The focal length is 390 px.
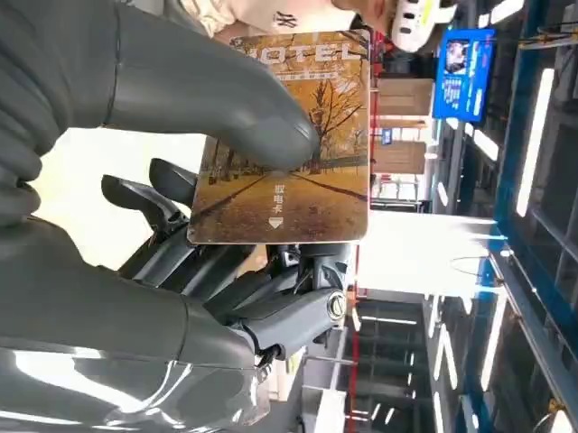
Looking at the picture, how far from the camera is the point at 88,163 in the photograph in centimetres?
57.8

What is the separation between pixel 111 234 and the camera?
64.2 cm

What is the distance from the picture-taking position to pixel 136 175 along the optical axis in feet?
2.272

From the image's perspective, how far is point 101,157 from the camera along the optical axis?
60.4 centimetres

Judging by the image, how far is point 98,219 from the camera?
611 millimetres

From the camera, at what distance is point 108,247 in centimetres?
63.8
